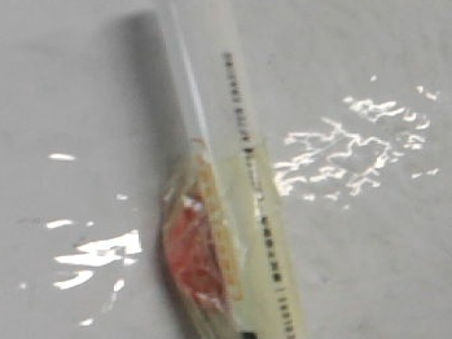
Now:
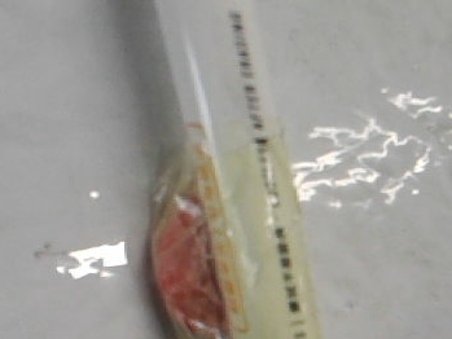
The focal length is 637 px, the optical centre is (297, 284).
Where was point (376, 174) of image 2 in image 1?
[343, 170]
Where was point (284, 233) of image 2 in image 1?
[267, 220]
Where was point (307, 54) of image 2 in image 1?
[282, 74]
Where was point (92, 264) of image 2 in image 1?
[117, 252]
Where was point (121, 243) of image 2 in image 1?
[138, 234]
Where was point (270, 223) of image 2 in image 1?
[256, 214]
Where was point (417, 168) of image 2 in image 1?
[377, 165]
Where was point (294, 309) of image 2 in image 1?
[277, 280]
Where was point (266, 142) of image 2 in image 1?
[252, 151]
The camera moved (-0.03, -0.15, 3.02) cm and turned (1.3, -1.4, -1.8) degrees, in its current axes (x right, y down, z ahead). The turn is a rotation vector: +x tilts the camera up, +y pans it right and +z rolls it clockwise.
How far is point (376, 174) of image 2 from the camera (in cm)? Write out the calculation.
Same point in image 1: (343, 170)
Lens distortion: small
Without the rotation = (343, 170) rotated by (-1.3, 1.4, 1.8) degrees = (362, 186)
Shift in x = 362 - 376 = -14 px
Pixels from centre = 362 - 297 = 65 px
Depth = (focal length * move right - pixels from centre * move ahead) / shift = (637 * (-0.03) - 65 * 3.02) / (-14) = (-19.11 - 196.3) / (-14) = -215.41 / (-14) = 15.4 cm
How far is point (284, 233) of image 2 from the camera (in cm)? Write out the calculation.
Same point in image 1: (267, 220)
Lens distortion: small
Without the rotation = (267, 220) rotated by (-1.3, 1.4, 1.8) degrees = (284, 234)
Shift in y = 234 - 233 = 1 px, too small to triangulate
Estimated depth: about 10.4 cm
